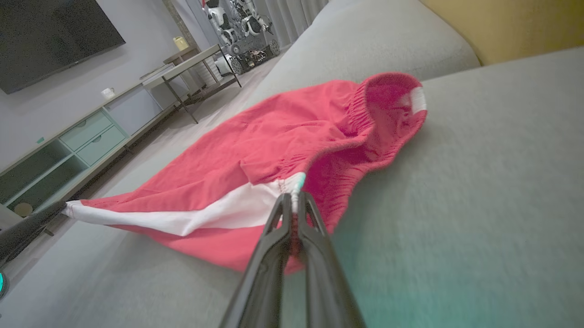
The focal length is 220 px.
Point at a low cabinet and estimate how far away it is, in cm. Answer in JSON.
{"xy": [82, 136], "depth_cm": 172.8}
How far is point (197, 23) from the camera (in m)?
3.327
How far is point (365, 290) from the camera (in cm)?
12.0
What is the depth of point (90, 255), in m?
0.281
